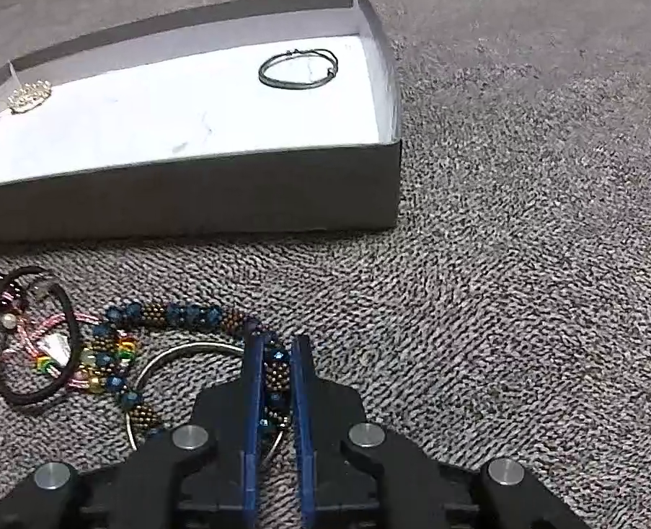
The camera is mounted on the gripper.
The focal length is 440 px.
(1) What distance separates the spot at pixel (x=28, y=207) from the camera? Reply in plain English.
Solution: The spot at pixel (x=28, y=207) sits 14.6 cm from the camera.
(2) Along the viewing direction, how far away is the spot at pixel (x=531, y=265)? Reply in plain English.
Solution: In camera coordinates, the spot at pixel (x=531, y=265) has a depth of 14.1 cm.
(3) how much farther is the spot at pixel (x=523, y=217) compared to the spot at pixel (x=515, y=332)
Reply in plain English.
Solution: Compared with the spot at pixel (x=515, y=332), the spot at pixel (x=523, y=217) is farther from the lens by 2.8 cm.
